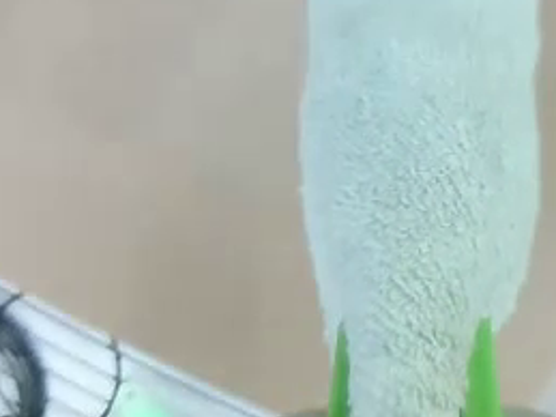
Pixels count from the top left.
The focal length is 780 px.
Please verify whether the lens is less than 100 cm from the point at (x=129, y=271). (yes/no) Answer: yes
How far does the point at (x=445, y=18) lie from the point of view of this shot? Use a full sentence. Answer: In camera coordinates, the point at (x=445, y=18) has a depth of 16.0 cm.
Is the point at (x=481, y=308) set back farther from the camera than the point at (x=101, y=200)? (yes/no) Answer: no
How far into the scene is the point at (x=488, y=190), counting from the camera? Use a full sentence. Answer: The point at (x=488, y=190) appears at a camera distance of 14.3 cm.
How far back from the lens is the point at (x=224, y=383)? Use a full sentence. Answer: The distance from the camera to the point at (x=224, y=383) comes out to 58.0 cm.
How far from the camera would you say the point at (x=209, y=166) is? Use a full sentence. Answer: The range from the camera to the point at (x=209, y=166) is 53.7 cm.
